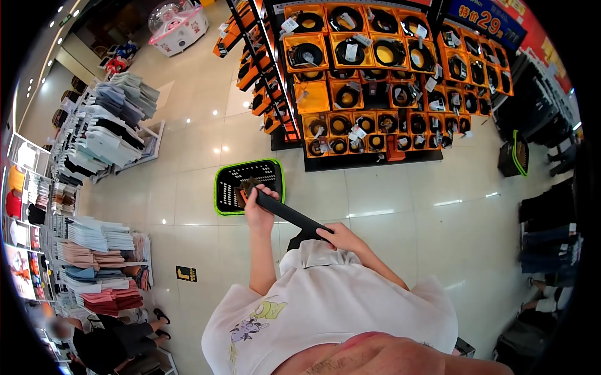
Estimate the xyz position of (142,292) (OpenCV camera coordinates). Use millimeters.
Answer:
(-1798, 1221, 1453)

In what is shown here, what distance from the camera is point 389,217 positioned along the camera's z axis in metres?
1.470

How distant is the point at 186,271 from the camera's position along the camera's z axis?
165.9 cm

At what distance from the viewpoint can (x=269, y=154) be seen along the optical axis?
179.8 centimetres

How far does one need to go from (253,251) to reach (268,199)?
14.3 cm

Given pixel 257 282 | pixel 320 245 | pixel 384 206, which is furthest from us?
pixel 384 206

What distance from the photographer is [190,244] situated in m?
1.745

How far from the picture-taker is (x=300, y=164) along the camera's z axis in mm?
1734

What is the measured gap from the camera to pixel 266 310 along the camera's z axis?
0.267 m

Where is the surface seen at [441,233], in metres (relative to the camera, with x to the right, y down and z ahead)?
(1.393, 0.438, 1.420)

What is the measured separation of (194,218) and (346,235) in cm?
182.2

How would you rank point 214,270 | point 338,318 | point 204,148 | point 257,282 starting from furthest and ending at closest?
point 204,148 > point 214,270 > point 257,282 > point 338,318

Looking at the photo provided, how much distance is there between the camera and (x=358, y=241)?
1.566 feet

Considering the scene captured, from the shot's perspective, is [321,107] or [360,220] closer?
[321,107]

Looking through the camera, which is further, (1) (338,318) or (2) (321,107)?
(2) (321,107)

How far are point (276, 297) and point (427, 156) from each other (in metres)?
1.888

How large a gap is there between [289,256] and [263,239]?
0.839ft

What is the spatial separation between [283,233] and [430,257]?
4.610ft

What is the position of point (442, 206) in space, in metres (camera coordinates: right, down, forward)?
(1.372, 0.178, 1.420)

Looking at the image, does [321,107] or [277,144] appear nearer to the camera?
[321,107]

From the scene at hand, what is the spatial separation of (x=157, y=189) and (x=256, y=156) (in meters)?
1.367

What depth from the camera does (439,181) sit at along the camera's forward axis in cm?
147.2

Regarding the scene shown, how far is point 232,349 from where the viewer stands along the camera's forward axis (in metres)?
0.181
